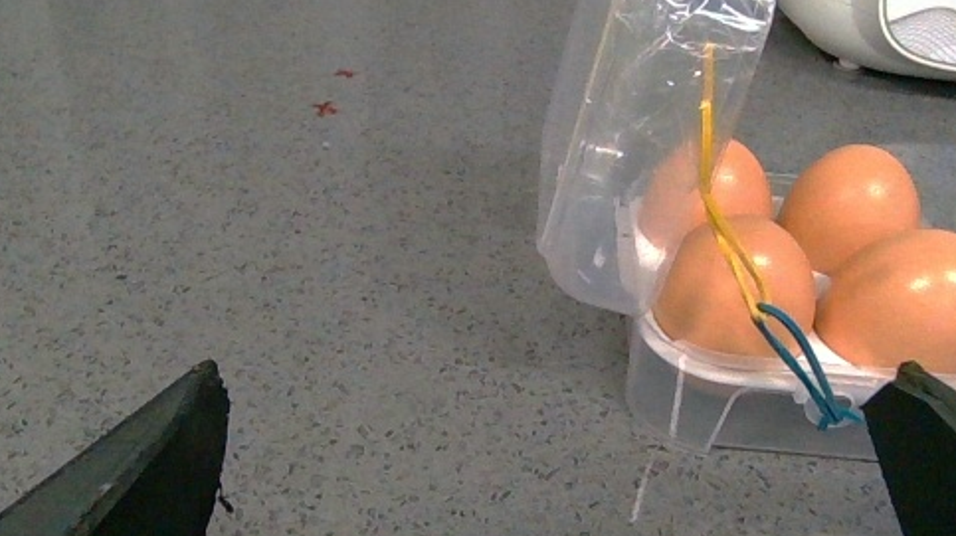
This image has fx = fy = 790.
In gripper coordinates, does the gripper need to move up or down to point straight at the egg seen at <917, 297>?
down

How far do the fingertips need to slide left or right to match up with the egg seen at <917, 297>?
right: 10.4 centimeters

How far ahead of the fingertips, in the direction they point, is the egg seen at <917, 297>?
8.7 centimeters

